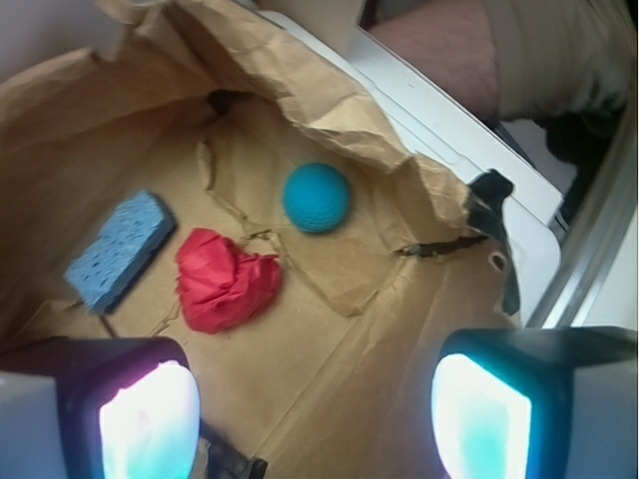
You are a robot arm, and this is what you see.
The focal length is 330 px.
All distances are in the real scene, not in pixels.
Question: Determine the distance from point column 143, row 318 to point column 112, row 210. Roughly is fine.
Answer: 7 cm

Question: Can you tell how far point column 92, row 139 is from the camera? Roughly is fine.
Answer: 17 cm

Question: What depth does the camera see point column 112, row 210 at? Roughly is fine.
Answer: 20 cm

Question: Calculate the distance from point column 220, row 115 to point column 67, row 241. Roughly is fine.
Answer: 12 cm

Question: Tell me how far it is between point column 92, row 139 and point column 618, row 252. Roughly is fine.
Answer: 35 cm

